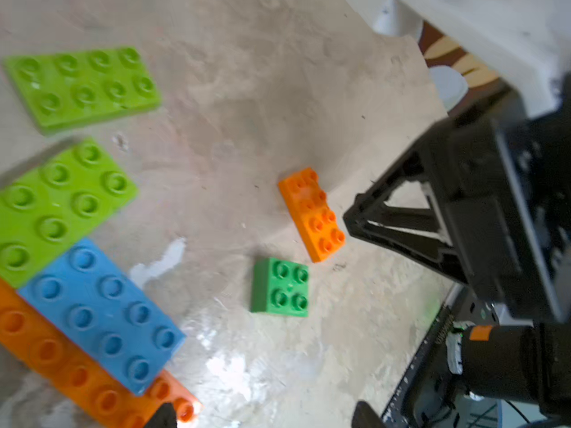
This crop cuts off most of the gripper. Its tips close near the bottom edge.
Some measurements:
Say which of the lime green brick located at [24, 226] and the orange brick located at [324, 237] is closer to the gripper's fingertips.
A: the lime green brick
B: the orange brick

A

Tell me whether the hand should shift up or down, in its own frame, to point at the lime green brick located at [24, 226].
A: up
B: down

A

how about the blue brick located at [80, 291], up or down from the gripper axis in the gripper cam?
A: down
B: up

B

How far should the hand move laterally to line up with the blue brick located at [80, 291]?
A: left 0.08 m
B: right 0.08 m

A

